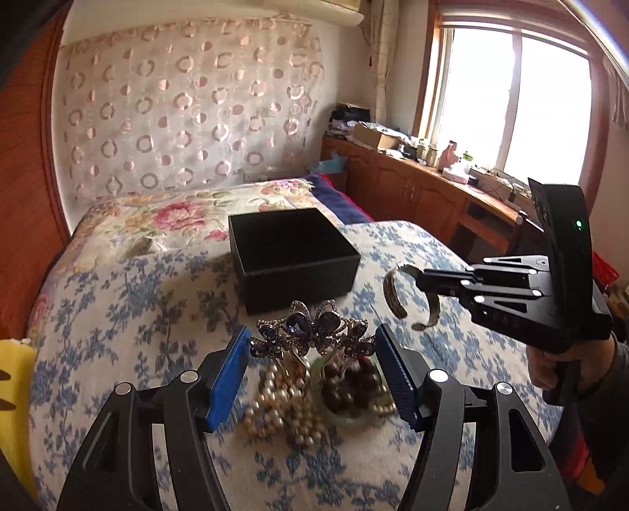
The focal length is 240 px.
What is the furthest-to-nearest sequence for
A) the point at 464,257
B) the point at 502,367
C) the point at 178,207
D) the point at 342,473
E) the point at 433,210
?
the point at 464,257 > the point at 433,210 > the point at 178,207 > the point at 502,367 > the point at 342,473

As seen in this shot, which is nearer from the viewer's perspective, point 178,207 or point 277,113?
point 178,207

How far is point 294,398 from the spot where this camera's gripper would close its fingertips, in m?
0.077

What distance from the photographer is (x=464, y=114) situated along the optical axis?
4.421ft

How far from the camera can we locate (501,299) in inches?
5.14

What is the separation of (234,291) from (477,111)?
2.043 meters

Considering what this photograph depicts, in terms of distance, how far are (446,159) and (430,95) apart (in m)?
0.716

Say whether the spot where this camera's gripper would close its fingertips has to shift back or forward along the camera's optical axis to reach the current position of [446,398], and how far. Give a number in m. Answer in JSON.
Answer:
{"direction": "back", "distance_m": 0.071}

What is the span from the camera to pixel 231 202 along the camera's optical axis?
114.4 centimetres

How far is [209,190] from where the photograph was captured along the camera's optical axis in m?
1.195

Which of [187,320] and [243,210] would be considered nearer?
[187,320]

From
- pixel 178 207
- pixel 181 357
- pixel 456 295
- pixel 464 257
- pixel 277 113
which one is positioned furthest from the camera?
pixel 277 113

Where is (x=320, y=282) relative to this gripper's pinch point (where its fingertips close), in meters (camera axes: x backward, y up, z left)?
(-0.128, 0.019, -0.007)

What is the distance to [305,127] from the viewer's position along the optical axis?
194.7 centimetres

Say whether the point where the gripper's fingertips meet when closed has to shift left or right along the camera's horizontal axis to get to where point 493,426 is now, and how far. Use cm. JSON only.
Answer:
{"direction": "right", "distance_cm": 5.4}

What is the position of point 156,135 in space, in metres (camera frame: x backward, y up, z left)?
(-1.387, 1.031, 1.234)

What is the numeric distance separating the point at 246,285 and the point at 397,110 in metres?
2.232

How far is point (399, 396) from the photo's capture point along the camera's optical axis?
76 millimetres

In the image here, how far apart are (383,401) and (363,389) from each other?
0.068 feet

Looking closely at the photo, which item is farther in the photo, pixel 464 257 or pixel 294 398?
pixel 464 257

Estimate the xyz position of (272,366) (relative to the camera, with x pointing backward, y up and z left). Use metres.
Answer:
(-0.200, -0.087, 0.037)

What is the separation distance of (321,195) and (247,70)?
1310 millimetres

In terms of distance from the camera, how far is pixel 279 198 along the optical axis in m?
1.243

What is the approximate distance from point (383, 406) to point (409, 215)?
4.984 feet

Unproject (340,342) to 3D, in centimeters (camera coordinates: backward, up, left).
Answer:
(-11.4, -3.7, -1.3)

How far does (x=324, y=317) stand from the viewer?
4.51 inches

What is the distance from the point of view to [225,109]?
5.101ft
